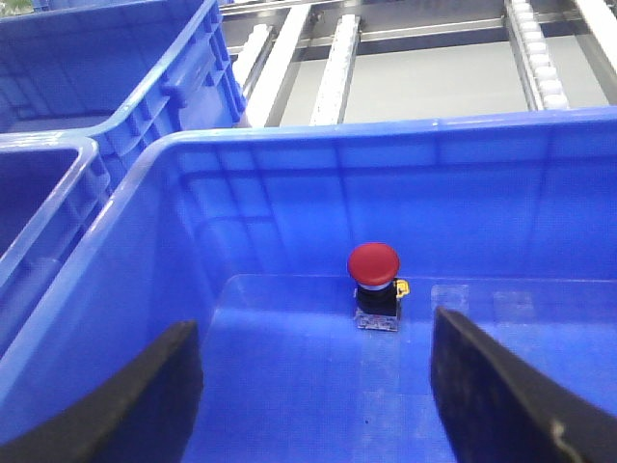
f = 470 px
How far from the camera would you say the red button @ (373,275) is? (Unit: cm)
33.2 cm
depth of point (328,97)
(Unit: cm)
69.9 cm
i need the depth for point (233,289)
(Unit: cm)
43.6 cm
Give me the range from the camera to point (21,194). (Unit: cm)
41.8 cm
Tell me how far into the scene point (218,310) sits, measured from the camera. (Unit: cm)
42.4 cm
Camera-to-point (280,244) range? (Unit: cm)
40.8 cm
